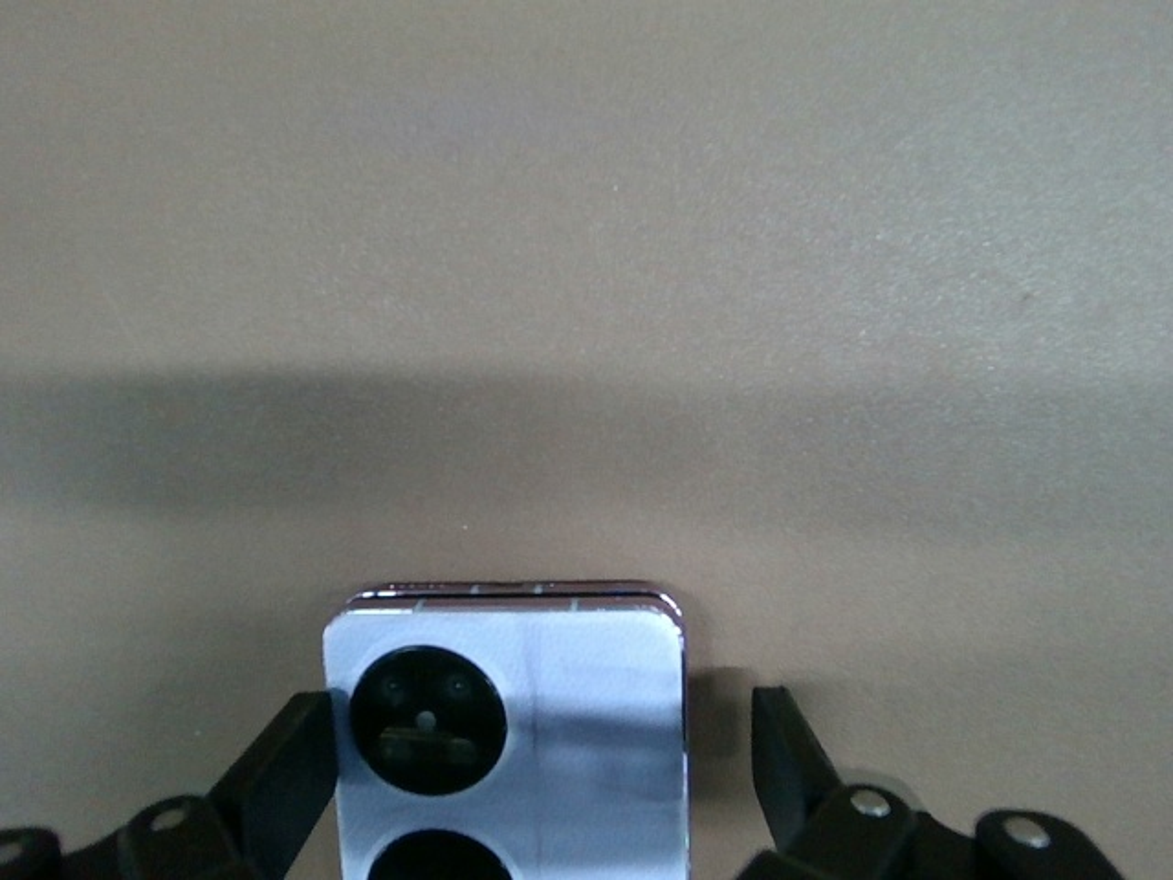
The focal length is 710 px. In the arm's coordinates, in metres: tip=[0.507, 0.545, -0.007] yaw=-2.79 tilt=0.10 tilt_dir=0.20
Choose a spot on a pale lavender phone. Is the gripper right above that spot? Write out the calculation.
Pale lavender phone: pixel (552, 704)
Spot straight below the gripper: (544, 701)
Gap right in the picture ≈ 0.005 m
Gap up in the picture ≈ 0.011 m
Picture right, in the arm's axes = (cos(yaw), sin(yaw)) = (cos(-2.79), sin(-2.79)) = (-0.939, -0.344)
Picture up, in the arm's axes = (-sin(yaw), cos(yaw)) = (0.344, -0.939)
Move = gap right · picture right + gap up · picture up = 0.005 · (-0.939, -0.344) + 0.011 · (0.344, -0.939) = (-0.001, -0.012) m
New position = tip + move = (0.507, 0.545) + (-0.001, -0.012) = (0.506, 0.533) m
Distance to move = √((-0.001)² + (-0.012)²) = 0.012 m
Lined up (within 0.02 m)? 0.012 < 0.02, so yes
